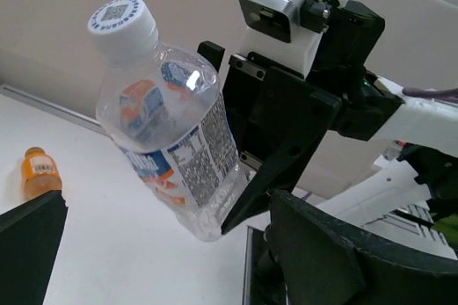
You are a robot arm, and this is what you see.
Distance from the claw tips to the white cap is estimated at 7.6 centimeters.
